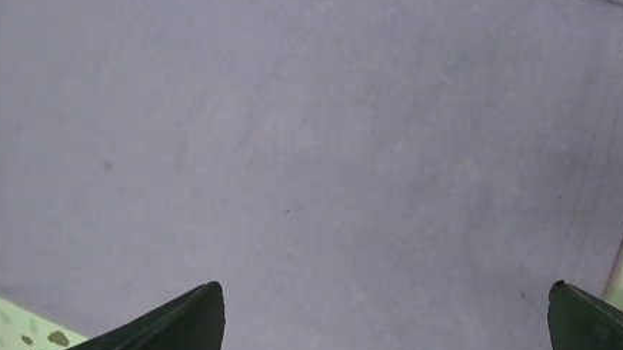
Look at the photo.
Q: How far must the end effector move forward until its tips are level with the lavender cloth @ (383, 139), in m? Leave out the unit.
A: 0.11
